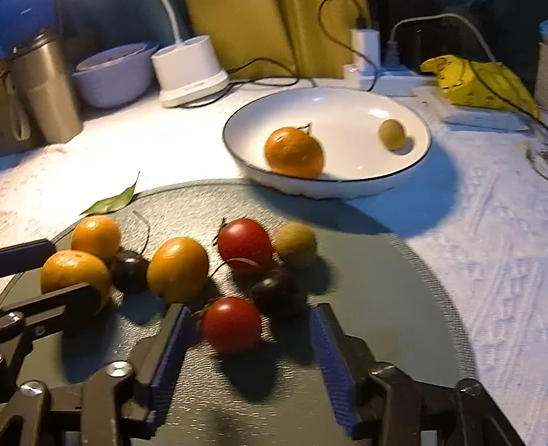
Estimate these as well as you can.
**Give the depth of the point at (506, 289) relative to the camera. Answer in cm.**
14.8 cm

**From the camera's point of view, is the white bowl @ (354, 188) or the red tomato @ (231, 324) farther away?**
the white bowl

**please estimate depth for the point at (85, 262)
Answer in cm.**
14.6 cm

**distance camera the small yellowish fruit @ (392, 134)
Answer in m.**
0.243 m

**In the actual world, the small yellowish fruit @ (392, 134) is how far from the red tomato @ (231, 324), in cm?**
20.5 cm

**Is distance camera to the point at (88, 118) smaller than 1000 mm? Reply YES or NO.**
YES

